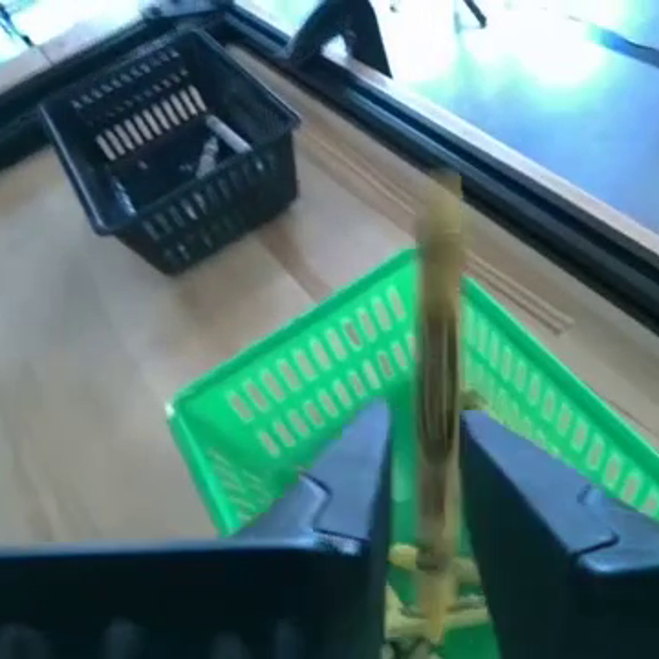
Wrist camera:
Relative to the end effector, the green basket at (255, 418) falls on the left.
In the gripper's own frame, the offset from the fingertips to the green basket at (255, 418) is 2.3 inches to the left, 2.1 inches down and 4.0 inches forward.
